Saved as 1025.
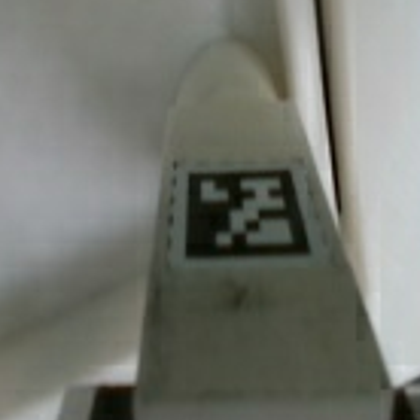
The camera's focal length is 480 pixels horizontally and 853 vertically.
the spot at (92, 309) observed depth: 157 mm
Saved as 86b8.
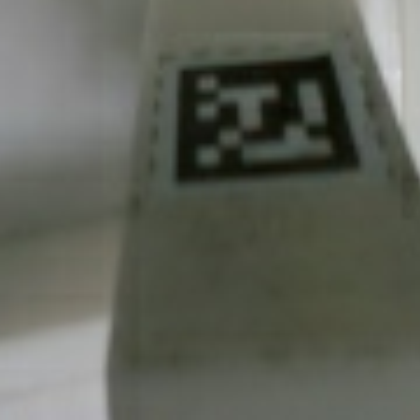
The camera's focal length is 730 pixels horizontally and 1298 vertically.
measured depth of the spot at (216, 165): 83 mm
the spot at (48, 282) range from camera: 147 mm
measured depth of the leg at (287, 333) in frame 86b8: 65 mm
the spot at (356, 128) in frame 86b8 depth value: 86 mm
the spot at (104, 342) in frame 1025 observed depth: 148 mm
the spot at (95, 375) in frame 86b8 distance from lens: 138 mm
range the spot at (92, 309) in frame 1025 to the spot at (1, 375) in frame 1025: 30 mm
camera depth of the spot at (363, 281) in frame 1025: 128 mm
